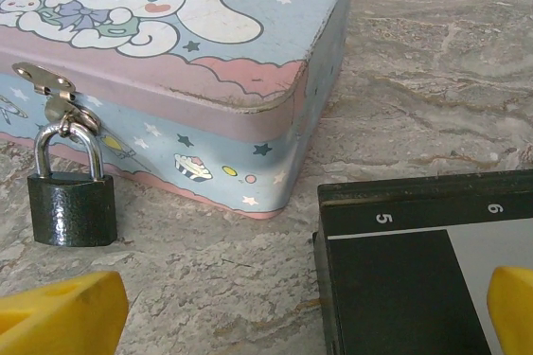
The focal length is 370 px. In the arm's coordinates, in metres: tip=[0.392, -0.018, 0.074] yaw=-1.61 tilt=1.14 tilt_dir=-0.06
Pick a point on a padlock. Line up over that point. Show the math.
Padlock: pixel (72, 204)
Going straight down, the gripper lands at: (304, 342)
Gap right in the image ≈ -0.091 m
Gap up in the image ≈ 0.044 m
Image right, in the arm's axes = (cos(yaw), sin(yaw)) = (cos(-1.61), sin(-1.61)) = (-0.039, -0.999)
Image up, in the arm's axes = (-sin(yaw), cos(yaw)) = (0.999, -0.039)
Move = gap right · image right + gap up · image up = -0.091 · (-0.039, -0.999) + 0.044 · (0.999, -0.039) = (0.048, 0.089) m
Goal = tip + move = (0.392, -0.018) + (0.048, 0.089) = (0.440, 0.071) m
Length of the move = √(0.048² + 0.089²) = 0.101 m
Lined up before moving (within 0.02 m)? 0.101 ≥ 0.02, so no
